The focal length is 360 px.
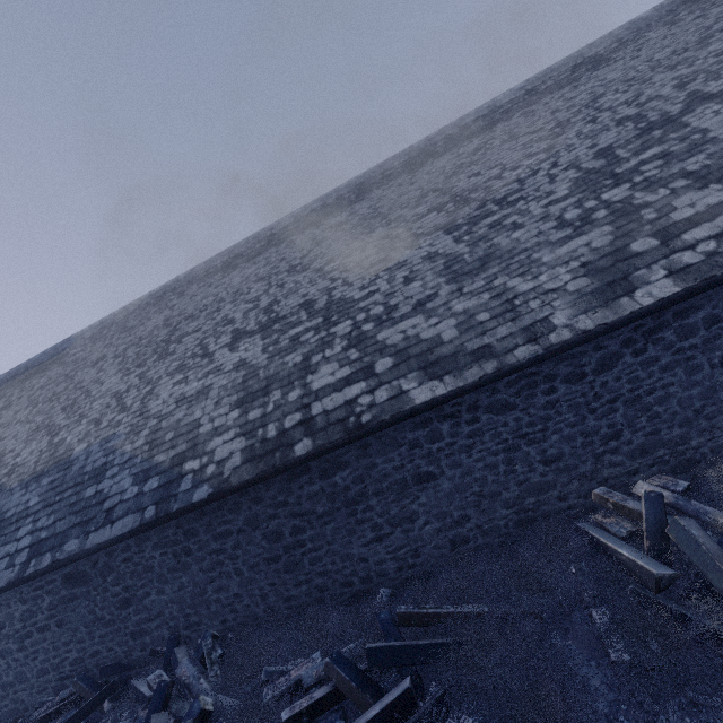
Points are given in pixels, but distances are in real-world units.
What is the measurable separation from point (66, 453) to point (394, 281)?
29.4ft

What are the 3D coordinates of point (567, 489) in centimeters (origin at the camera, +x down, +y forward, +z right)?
(198, 558, 318)

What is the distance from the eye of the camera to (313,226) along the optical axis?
37.3 ft

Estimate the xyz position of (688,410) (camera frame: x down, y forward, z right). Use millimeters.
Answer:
(711, 5230, 4732)

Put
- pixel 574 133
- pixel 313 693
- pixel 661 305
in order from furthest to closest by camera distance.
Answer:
pixel 574 133 > pixel 661 305 > pixel 313 693

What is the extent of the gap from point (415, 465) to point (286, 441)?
2.21 meters

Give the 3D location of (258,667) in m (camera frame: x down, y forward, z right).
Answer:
(4.71, 5.57, -1.59)

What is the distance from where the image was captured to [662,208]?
587 cm

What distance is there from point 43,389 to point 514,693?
14.7m

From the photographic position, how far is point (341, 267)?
9.05m

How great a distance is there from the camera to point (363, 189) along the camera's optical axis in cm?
1143

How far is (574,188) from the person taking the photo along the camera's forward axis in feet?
23.4

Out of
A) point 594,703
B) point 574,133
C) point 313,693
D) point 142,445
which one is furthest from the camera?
point 574,133

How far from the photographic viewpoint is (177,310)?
11.5m

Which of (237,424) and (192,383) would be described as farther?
(192,383)

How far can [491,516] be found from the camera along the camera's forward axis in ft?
19.0

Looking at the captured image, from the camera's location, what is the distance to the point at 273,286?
9867 millimetres

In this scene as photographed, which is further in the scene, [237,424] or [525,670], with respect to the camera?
[237,424]

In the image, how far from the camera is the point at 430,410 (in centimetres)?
575

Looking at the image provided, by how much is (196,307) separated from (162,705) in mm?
9086

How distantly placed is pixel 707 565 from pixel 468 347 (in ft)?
11.9

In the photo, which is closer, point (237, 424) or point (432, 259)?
point (237, 424)

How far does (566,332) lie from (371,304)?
12.2 ft
